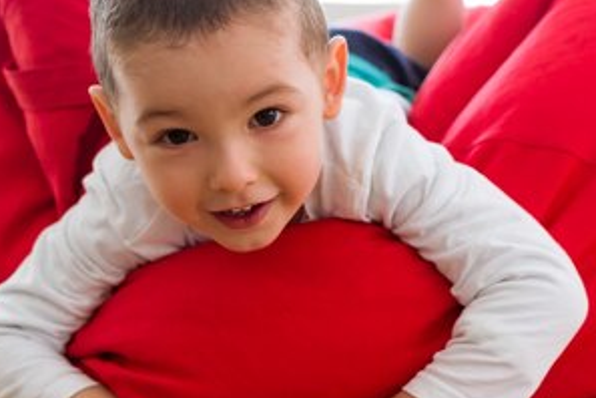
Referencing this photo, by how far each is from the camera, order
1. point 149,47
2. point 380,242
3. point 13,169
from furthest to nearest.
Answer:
1. point 13,169
2. point 380,242
3. point 149,47

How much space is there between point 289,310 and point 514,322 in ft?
0.68

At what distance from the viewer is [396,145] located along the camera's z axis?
4.25 feet

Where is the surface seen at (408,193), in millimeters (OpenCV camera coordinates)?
(106, -5, 1278)

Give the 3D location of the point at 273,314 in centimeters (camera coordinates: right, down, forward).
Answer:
(-2, 11, 125)

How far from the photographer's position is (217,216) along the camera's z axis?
1153mm

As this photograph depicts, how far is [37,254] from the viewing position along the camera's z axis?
4.49ft

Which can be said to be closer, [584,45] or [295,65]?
[295,65]

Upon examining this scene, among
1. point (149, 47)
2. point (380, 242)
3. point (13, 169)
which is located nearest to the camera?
point (149, 47)

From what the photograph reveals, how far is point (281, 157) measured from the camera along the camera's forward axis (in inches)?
44.1

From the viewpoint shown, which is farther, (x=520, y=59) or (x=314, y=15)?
(x=520, y=59)

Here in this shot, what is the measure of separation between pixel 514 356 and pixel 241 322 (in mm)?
255

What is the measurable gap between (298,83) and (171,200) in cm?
15

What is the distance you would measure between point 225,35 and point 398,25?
1067 mm

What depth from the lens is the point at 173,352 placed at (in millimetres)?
1270

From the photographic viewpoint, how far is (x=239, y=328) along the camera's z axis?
1.25 meters

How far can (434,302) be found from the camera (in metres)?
1.27

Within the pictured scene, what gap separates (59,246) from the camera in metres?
1.35

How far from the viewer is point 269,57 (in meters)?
1.09

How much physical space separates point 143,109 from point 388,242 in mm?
310

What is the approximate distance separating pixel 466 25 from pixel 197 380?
960 mm

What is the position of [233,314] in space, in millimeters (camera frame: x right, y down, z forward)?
(-61, 109, 1254)

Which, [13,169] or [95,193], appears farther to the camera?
[13,169]
